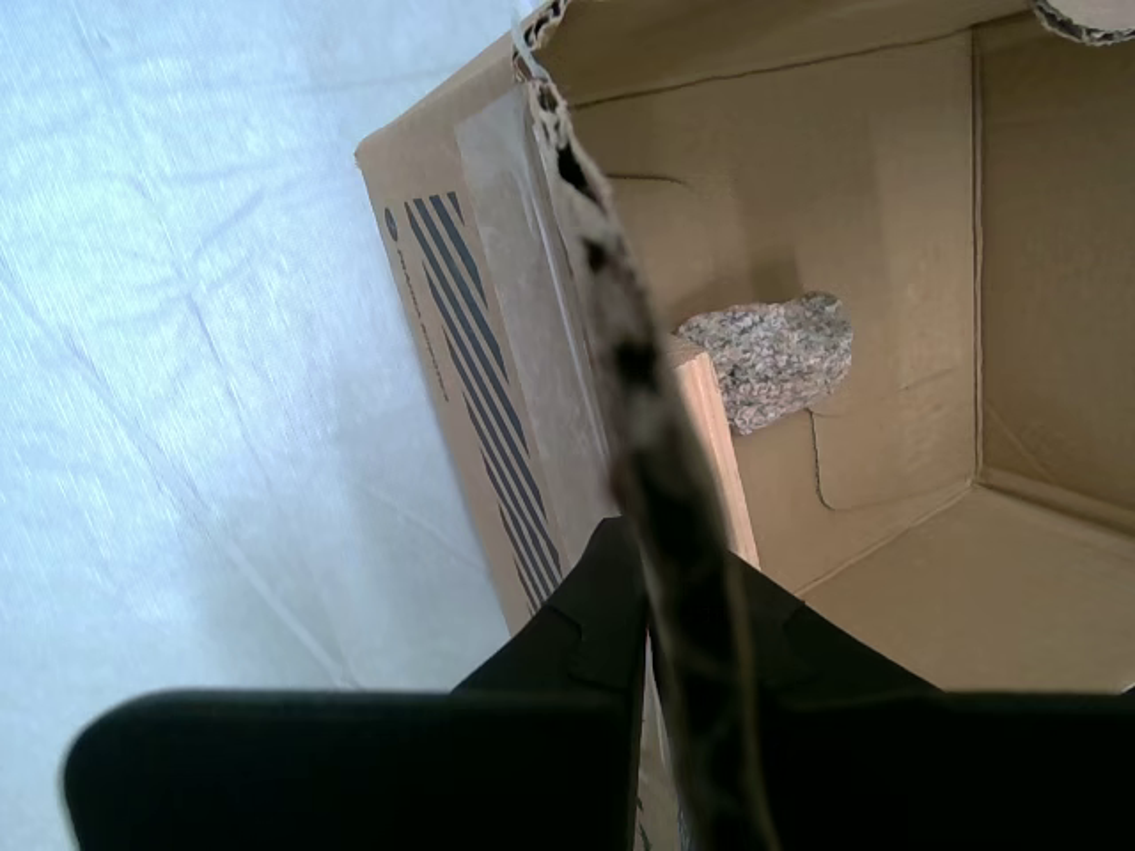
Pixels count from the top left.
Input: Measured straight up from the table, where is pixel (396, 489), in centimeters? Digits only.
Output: 0.0
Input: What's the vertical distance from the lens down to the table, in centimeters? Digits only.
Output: 23.6
